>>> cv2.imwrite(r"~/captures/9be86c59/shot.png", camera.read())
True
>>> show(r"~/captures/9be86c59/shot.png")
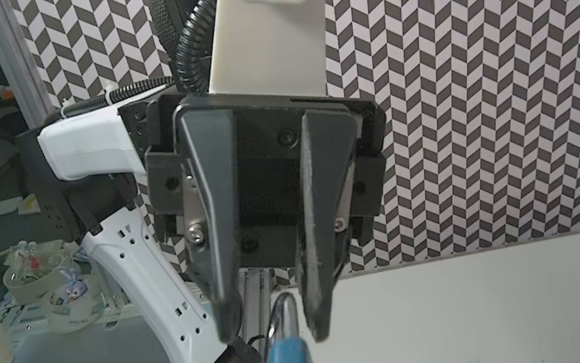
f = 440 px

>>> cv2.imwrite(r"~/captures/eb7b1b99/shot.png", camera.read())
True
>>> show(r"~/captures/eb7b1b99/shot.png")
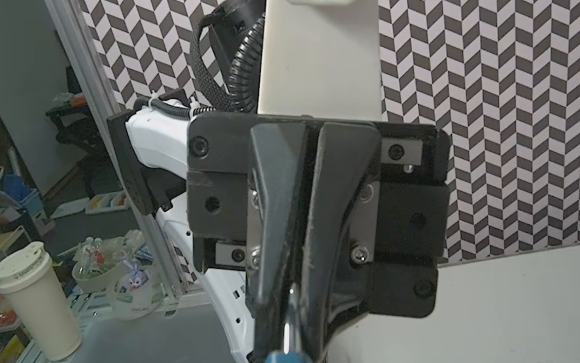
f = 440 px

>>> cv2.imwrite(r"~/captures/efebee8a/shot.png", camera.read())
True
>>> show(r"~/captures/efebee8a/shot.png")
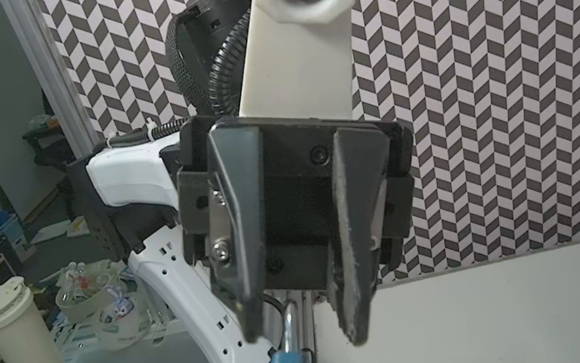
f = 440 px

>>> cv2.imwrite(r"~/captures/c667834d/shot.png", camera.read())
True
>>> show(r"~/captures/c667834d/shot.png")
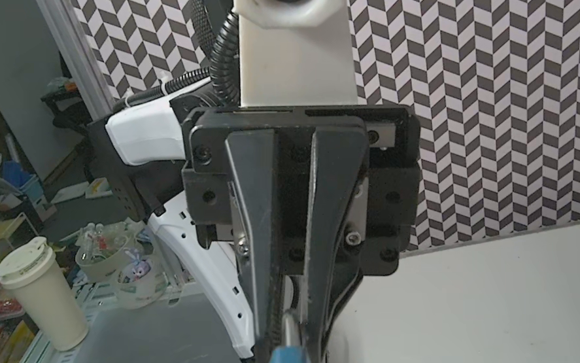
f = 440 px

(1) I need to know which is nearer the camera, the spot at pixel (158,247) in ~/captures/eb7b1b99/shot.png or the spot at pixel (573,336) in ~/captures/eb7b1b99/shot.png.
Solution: The spot at pixel (573,336) in ~/captures/eb7b1b99/shot.png.
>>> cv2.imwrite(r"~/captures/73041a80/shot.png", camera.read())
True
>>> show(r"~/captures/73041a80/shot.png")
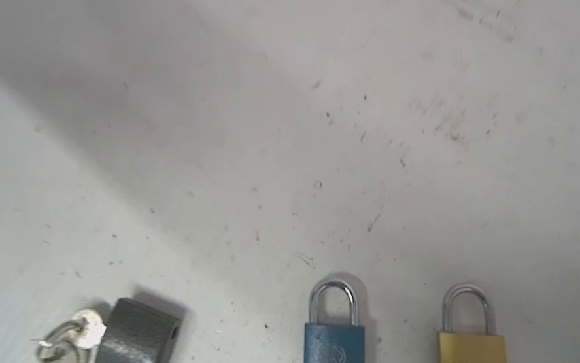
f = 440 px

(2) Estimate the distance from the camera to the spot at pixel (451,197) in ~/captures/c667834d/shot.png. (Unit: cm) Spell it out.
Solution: Seventy-seven centimetres.
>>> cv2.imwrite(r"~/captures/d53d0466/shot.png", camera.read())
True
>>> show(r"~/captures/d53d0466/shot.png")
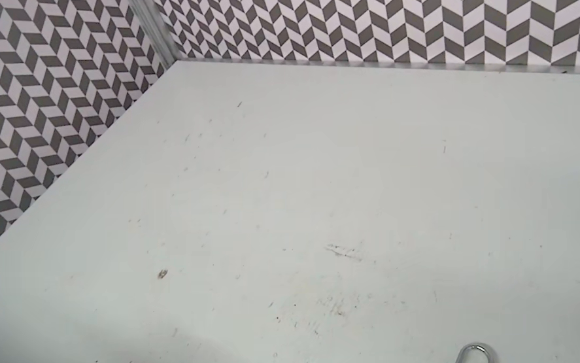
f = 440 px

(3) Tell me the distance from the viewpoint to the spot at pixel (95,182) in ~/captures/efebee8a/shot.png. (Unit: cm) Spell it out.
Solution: Forty-seven centimetres.
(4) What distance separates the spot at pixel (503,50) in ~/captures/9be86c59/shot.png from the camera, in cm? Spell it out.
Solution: Sixty-seven centimetres.
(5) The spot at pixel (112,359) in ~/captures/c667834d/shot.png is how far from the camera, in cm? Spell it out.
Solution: Seventy-six centimetres.
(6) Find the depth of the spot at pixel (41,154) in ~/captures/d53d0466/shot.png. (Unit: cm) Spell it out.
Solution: Seventy-one centimetres.
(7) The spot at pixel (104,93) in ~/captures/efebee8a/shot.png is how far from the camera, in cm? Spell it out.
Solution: Sixty-seven centimetres.
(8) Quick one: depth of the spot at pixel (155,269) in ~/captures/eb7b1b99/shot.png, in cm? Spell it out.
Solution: Eighty-three centimetres.
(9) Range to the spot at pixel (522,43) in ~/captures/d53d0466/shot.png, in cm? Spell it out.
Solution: Fifty-two centimetres.
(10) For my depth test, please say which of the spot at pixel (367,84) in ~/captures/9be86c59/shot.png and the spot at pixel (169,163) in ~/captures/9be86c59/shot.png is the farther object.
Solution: The spot at pixel (367,84) in ~/captures/9be86c59/shot.png.
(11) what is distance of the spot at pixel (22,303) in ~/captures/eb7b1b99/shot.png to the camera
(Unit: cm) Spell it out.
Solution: Seventy-one centimetres.
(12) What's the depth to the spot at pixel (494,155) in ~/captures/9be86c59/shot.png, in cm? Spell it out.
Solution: Seventy-five centimetres.
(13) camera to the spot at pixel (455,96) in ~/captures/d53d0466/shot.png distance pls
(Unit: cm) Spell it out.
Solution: Fifty-three centimetres.
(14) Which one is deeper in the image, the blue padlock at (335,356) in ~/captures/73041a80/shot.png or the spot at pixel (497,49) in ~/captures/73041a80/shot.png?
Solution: The spot at pixel (497,49) in ~/captures/73041a80/shot.png.
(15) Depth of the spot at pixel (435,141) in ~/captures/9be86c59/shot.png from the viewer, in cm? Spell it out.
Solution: Seventy-three centimetres.
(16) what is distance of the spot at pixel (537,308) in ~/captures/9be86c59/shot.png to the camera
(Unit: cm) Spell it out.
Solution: Sixty-six centimetres.
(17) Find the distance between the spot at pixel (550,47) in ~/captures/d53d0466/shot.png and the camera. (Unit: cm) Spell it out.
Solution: Fifty-one centimetres.
